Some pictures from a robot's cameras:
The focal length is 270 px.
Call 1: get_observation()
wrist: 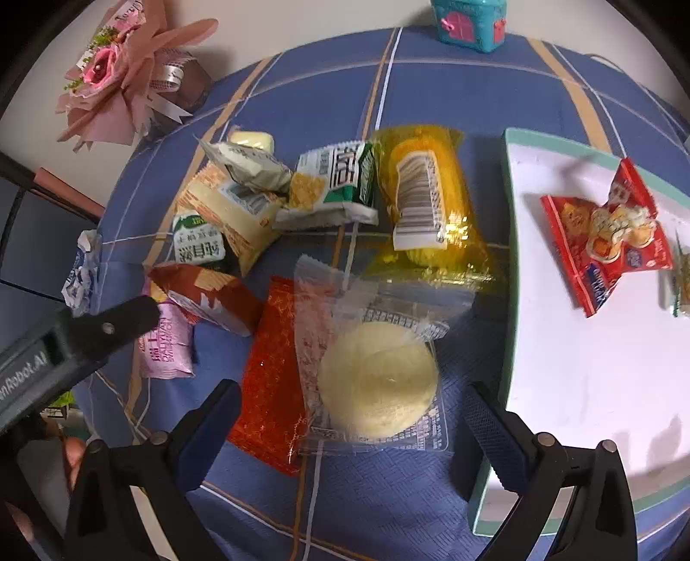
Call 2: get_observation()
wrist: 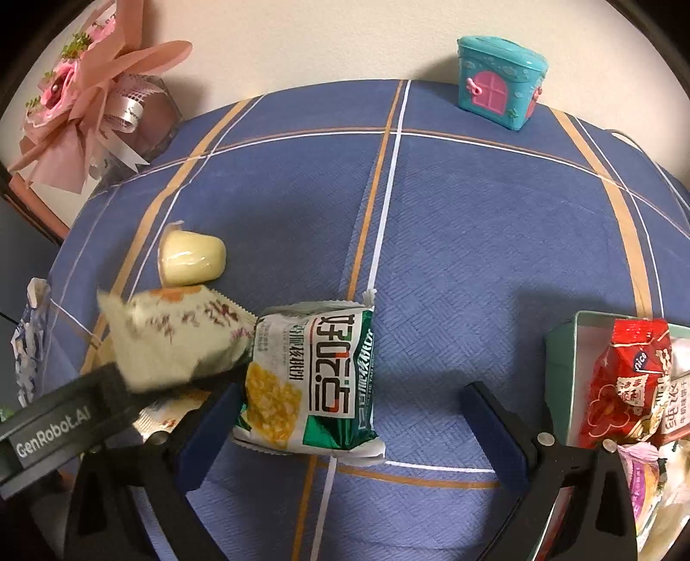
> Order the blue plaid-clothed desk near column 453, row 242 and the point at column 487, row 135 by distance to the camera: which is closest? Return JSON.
{"answer": "blue plaid-clothed desk near column 453, row 242"}
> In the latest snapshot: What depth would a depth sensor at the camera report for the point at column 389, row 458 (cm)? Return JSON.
{"answer_cm": 10.4}
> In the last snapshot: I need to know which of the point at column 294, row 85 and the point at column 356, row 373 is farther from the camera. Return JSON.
{"answer": "point at column 294, row 85"}
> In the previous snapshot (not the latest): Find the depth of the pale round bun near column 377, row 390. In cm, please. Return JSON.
{"answer_cm": 11.0}
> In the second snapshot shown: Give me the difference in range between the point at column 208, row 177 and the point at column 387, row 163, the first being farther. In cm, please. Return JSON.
{"answer_cm": 4.0}
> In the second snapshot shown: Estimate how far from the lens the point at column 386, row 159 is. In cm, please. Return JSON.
{"answer_cm": 17.0}
